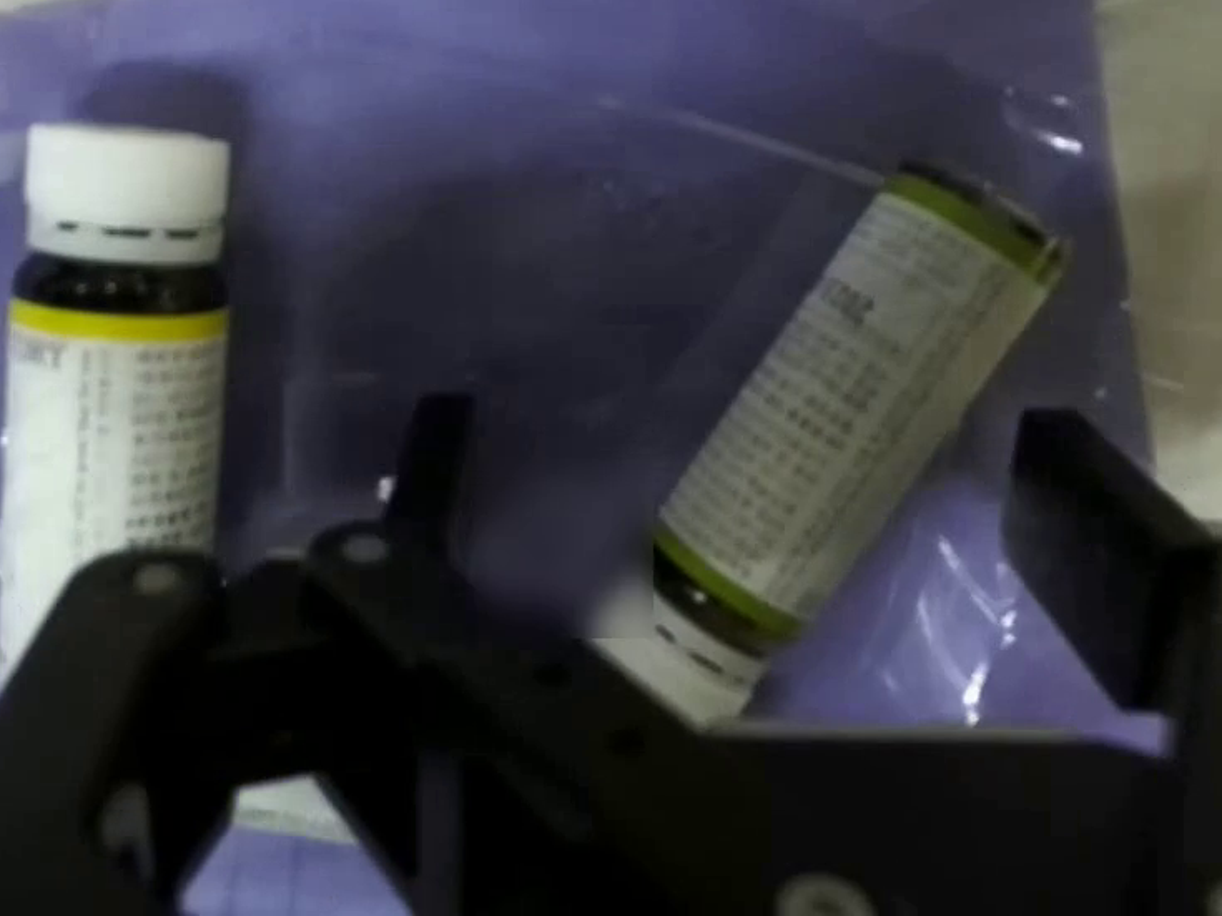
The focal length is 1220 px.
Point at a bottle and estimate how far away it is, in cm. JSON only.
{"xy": [115, 306], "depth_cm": 13.4}
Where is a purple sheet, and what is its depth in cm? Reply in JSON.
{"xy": [566, 98], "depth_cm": 16.0}
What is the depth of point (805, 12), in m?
0.163
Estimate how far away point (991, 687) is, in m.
0.186
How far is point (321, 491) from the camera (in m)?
0.166
